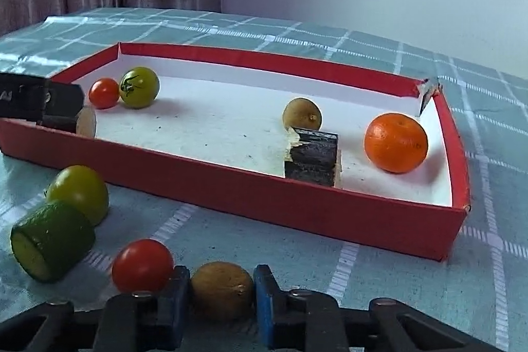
(1) The green tomato @ [140, 83]: how wide, in cm? Digits only.
Solution: 3.4
(2) How far away does the orange cherry tomato @ [143, 267] sit from the point where this was shot, in cm? Digits only.
Solution: 15.6
(3) What's the distance to the green tomato @ [140, 83] from the camera position, in cm? Digits only.
Solution: 30.6
